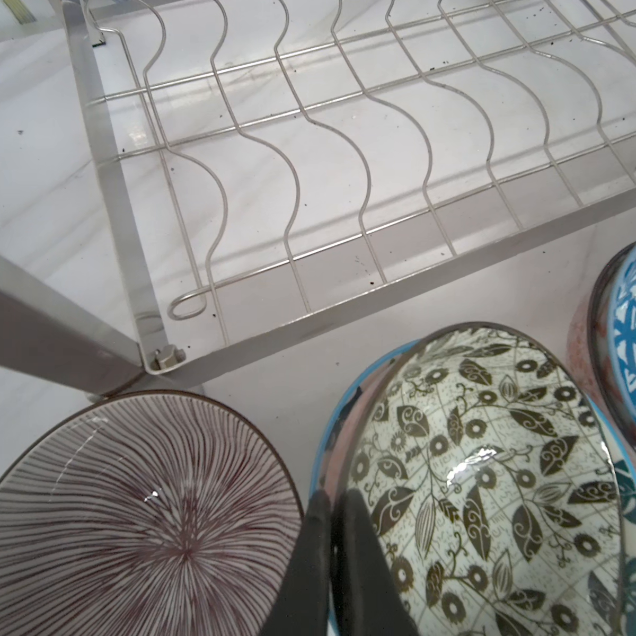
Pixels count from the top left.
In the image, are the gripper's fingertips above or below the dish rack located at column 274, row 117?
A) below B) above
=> A
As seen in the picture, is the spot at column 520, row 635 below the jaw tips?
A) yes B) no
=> A
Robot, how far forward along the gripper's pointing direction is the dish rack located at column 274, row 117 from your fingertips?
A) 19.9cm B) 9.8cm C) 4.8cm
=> A
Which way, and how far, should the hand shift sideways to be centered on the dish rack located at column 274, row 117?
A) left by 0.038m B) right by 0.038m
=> A
